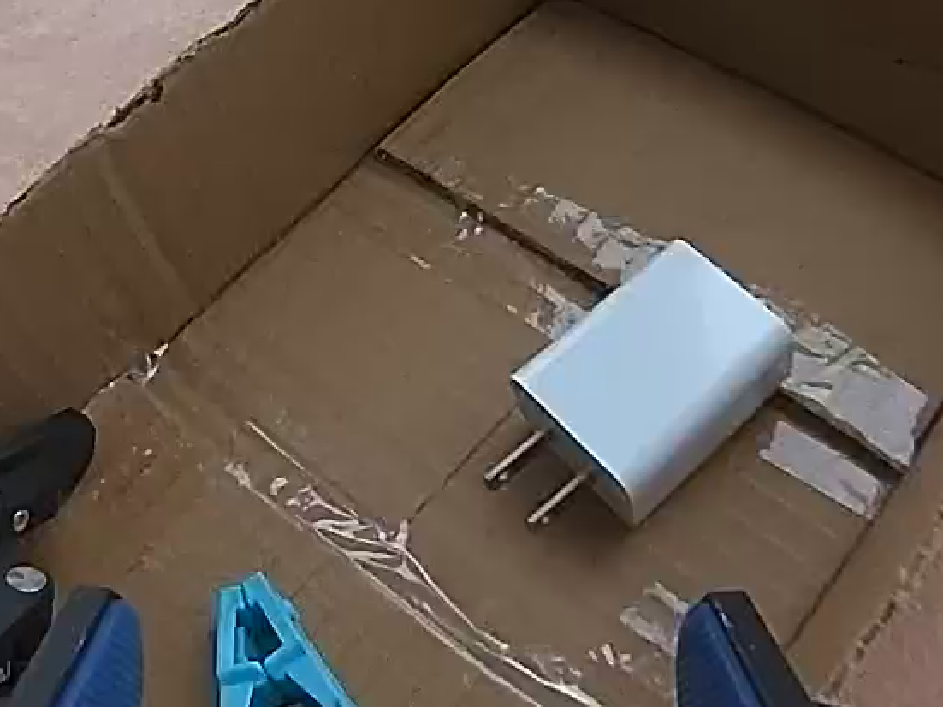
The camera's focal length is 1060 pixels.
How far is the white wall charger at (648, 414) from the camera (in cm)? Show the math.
Physical span: about 3.8 cm
Opposite edges: (568, 328), (698, 468)
Span in the image = sqrt((698 - 568)^2 + (468 - 328)^2) = 191 px
Distance from the camera = focal length * physical span / span in the image = 1060 * 3.8 / 191 = 21.1 cm
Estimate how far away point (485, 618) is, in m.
0.204
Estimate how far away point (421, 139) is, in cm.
27.1
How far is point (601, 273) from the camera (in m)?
0.242
